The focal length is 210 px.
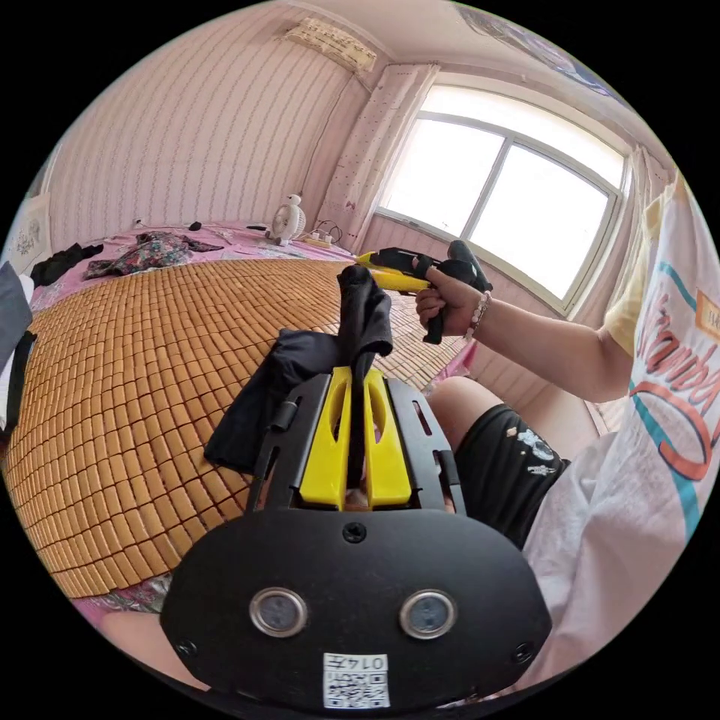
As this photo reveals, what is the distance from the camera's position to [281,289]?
623 mm

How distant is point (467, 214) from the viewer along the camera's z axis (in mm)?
1382

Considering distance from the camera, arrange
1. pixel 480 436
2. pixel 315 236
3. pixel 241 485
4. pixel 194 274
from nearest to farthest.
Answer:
1. pixel 241 485
2. pixel 480 436
3. pixel 194 274
4. pixel 315 236

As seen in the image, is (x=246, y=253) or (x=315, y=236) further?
(x=315, y=236)

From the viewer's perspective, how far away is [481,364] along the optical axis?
1.56 m

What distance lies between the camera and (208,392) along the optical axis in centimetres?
27.6

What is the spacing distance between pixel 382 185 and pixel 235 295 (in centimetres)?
174.6

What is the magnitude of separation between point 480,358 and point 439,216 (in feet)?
4.25

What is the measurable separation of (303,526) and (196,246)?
1.17m

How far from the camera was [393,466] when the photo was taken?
0.07m

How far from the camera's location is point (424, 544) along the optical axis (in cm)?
4.2

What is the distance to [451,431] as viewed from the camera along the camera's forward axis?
1.184 feet

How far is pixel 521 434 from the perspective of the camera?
0.27m

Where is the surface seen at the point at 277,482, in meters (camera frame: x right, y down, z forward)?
(-0.028, 0.038, 0.060)

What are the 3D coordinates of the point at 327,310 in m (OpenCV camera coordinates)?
(-0.108, -0.169, 0.611)

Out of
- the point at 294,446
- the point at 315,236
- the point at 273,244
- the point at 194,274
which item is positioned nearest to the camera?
the point at 294,446

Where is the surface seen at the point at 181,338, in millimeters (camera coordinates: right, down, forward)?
(-367, -57, 326)

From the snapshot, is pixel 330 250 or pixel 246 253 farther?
pixel 330 250

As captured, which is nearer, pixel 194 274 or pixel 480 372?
pixel 194 274

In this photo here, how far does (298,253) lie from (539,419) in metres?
1.97

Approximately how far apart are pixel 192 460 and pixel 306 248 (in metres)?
1.29

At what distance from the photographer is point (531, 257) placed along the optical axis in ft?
4.00
